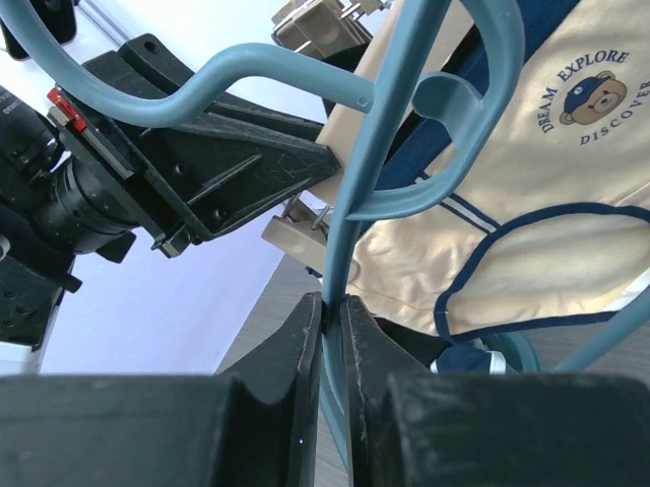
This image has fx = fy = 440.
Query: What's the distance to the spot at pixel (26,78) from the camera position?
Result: 0.206 m
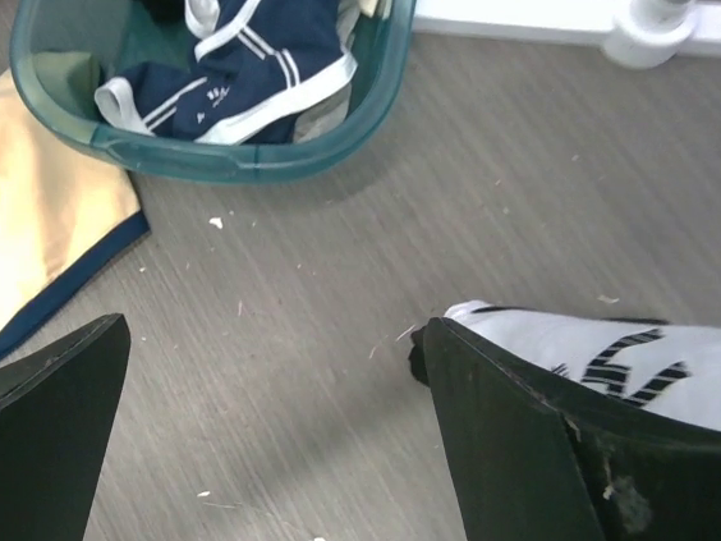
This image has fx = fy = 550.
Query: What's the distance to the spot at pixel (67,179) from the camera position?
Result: 0.359 m
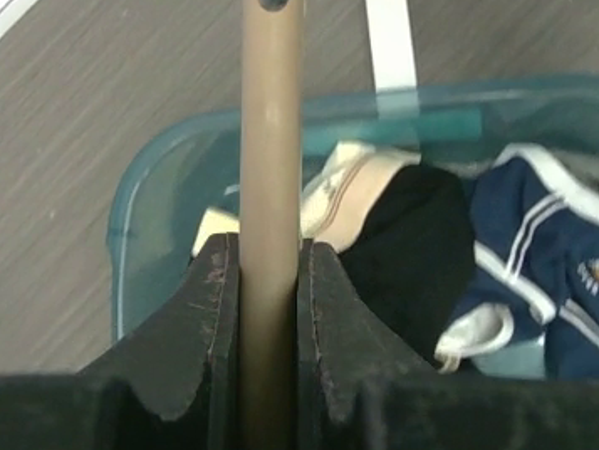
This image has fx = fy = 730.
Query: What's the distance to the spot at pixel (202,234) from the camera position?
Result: 0.527 m
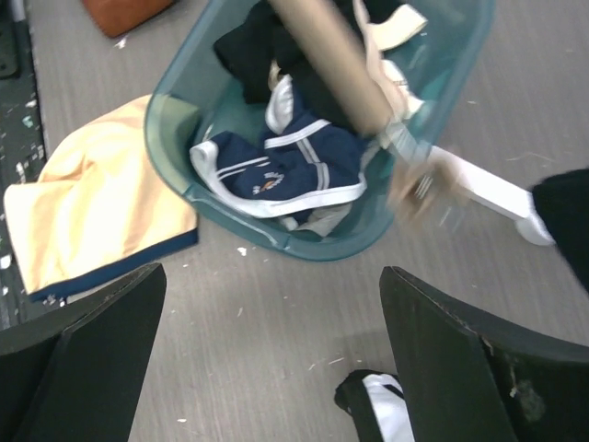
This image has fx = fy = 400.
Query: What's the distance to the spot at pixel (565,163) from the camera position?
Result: 0.480 m
